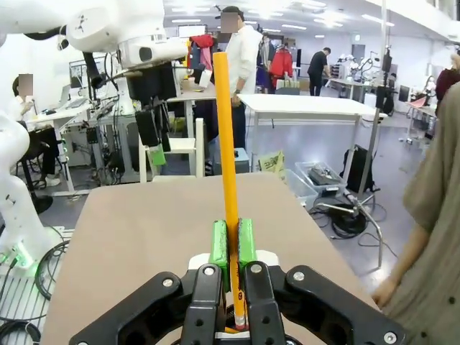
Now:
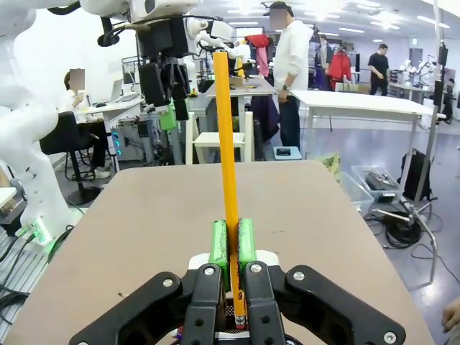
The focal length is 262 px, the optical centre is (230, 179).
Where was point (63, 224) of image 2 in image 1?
[43, 246]
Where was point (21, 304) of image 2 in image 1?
[20, 331]
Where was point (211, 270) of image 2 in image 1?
on the gripper
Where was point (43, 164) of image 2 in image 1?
[21, 190]
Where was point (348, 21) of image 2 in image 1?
[292, 18]
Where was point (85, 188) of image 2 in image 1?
[38, 198]
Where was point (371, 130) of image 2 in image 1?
[312, 126]
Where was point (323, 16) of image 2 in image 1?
[267, 14]
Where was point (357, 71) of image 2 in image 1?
[298, 66]
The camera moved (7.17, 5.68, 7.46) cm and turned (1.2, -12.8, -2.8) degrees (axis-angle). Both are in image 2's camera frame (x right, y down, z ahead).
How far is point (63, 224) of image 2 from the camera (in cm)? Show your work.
Same point in image 1: (43, 246)
Lens distortion: too large to triangulate
Depth by eye ≈ 64.9 cm
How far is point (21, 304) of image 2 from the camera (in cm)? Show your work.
Same point in image 1: (20, 331)
Lens distortion: too large to triangulate
Depth by eye ≈ 41.6 cm
